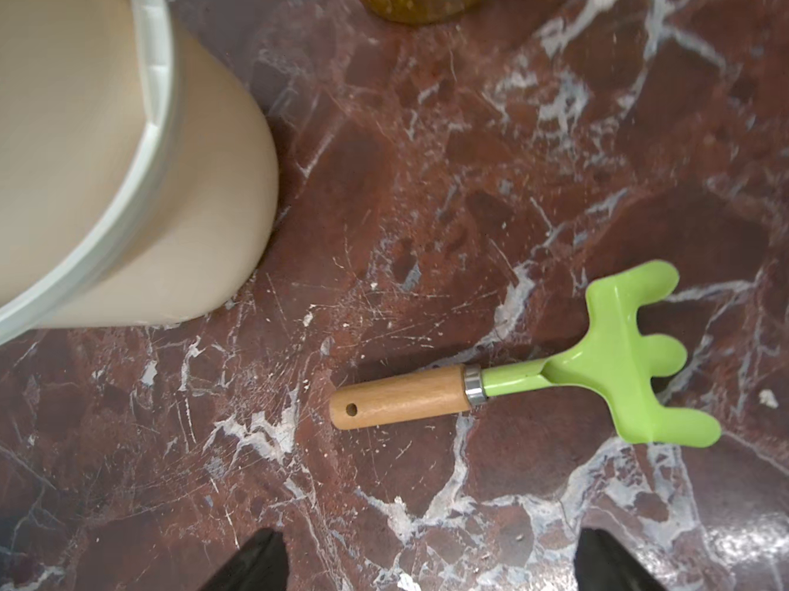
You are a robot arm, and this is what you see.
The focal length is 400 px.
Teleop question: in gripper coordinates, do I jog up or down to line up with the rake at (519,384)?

In the end effector's frame, the vertical direction toward the rake at (519,384) is down.

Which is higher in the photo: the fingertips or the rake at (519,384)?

In the photo, the rake at (519,384) appears higher than the fingertips.

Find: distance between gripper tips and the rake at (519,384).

The distance separating the rake at (519,384) from the fingertips is 112 millimetres.

